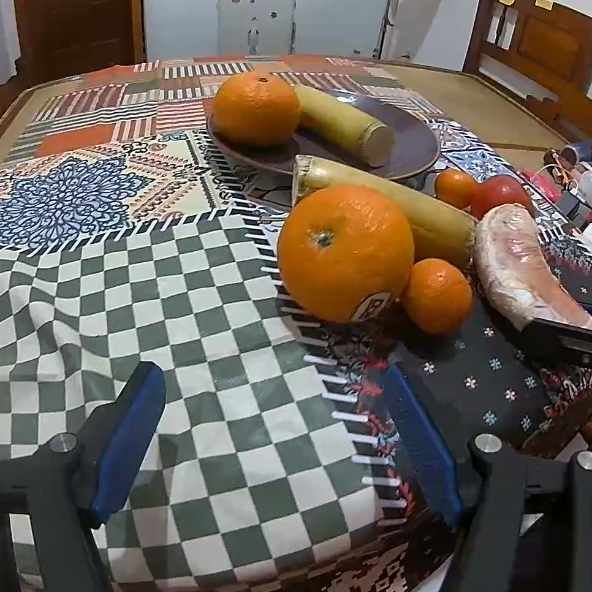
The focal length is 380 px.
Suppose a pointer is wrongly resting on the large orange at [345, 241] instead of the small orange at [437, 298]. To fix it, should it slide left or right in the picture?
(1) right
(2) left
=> 1
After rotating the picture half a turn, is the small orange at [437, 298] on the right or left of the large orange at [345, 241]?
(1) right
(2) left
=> 2
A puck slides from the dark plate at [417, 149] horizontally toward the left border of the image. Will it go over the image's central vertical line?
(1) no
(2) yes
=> 2
